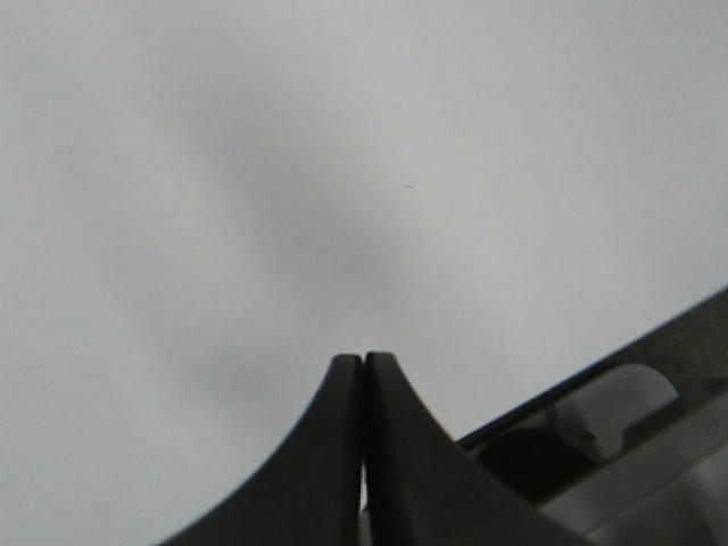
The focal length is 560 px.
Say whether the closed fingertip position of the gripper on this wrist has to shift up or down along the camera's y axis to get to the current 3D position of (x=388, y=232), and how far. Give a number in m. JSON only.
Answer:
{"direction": "up", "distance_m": 0.038}

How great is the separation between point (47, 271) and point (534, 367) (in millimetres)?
198

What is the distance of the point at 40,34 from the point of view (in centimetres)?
22.3

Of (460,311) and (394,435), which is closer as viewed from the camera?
(394,435)

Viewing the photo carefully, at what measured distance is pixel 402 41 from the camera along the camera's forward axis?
24.5 cm

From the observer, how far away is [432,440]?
8.3 cm

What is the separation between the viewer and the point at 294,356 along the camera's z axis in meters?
0.222

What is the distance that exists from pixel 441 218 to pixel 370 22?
3.54 inches

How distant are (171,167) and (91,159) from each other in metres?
0.030

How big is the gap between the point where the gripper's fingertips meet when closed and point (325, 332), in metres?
0.106

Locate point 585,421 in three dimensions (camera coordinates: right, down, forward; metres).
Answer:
(0.121, 0.094, 0.308)

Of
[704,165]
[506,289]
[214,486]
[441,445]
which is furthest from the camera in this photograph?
[704,165]

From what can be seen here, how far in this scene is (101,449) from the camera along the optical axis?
0.211 m

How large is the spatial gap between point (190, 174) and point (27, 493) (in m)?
0.131

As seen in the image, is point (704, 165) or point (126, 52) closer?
point (126, 52)

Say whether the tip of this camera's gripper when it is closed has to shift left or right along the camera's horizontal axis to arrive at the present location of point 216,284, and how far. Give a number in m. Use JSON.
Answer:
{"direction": "left", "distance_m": 0.057}

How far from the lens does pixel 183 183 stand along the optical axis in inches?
8.75

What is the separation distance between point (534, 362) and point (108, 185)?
18.7 cm

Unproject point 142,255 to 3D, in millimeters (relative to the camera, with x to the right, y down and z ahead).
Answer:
(-84, 3, 218)

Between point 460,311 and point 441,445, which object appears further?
point 460,311

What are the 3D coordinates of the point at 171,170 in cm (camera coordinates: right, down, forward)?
(-7.5, -3.1, 22.2)

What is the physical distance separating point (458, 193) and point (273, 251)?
83 mm

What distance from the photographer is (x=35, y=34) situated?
223mm

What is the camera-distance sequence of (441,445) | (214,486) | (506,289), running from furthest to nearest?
1. (506,289)
2. (214,486)
3. (441,445)

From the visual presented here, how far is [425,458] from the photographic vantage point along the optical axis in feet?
0.256

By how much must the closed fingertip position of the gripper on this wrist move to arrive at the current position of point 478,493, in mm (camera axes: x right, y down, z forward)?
(14, -2, -52)

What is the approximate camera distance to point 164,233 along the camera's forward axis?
0.719 ft
